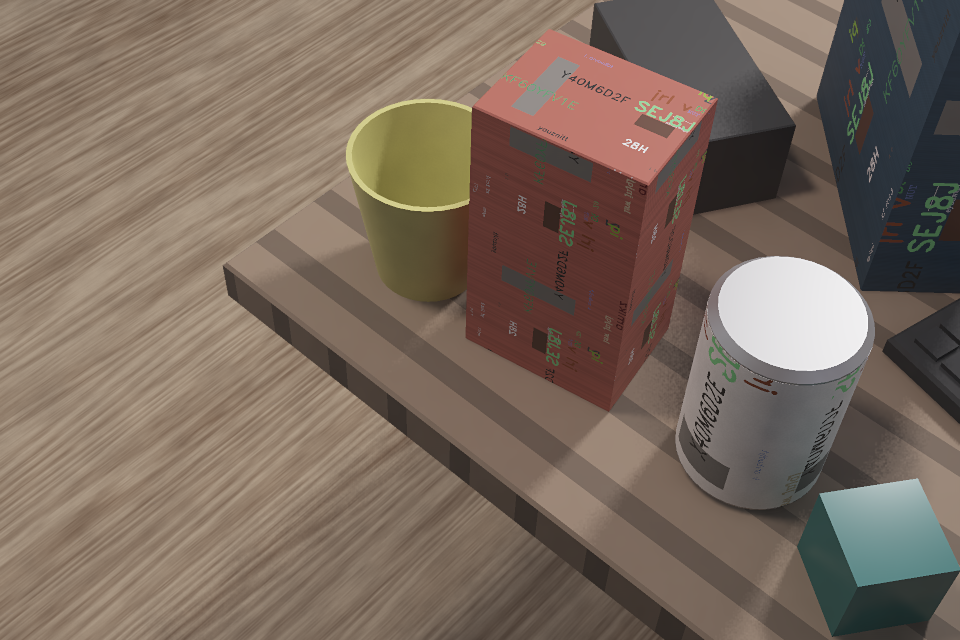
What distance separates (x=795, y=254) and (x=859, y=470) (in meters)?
0.147

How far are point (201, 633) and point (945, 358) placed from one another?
812 millimetres

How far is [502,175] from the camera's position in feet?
1.957

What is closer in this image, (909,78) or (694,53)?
(909,78)

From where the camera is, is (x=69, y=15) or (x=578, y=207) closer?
(x=578, y=207)

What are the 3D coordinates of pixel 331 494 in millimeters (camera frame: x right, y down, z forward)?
(-154, 181, 1353)

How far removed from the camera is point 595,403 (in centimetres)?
67.5

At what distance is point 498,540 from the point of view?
1.323 metres

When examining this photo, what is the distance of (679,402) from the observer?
0.680 m

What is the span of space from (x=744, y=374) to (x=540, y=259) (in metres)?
0.115

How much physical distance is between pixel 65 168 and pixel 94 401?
37.7 cm

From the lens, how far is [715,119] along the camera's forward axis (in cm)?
73.3

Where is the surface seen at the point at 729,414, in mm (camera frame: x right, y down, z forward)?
(113, 43, 589)

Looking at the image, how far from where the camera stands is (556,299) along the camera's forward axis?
635mm

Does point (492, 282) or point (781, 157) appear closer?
point (492, 282)

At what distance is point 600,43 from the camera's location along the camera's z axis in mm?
803

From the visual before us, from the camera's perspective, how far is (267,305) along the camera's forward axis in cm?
72.4

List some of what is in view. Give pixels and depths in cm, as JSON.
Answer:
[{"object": "box", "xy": [580, 213], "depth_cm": 58.4}, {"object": "can", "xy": [771, 380], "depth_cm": 55.8}]
